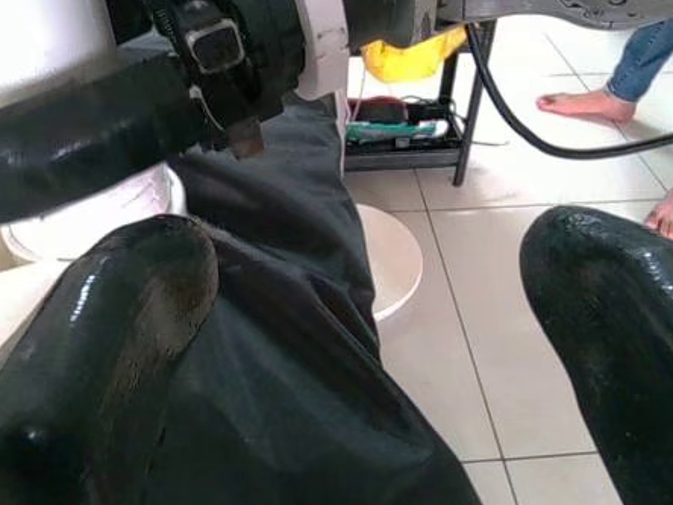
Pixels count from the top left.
What's the as-the-crow-flies distance from point (x=228, y=132) to point (x=264, y=379)? Measure in centimeters. Tell me briefly. Answer: ~10.0cm
Between point (x=228, y=132) and point (x=617, y=378), which is nearer the lens? Tell me briefly. Answer: Should be point (x=617, y=378).
Is point (x=538, y=278) farther from the camera than point (x=352, y=29)? (Y/N) Answer: N
Point (x=102, y=163): less than 7cm from camera? (Y/N) Answer: N
Range to point (x=382, y=435)? Measure in centimeters. Tell me briefly. Answer: 21.3cm.
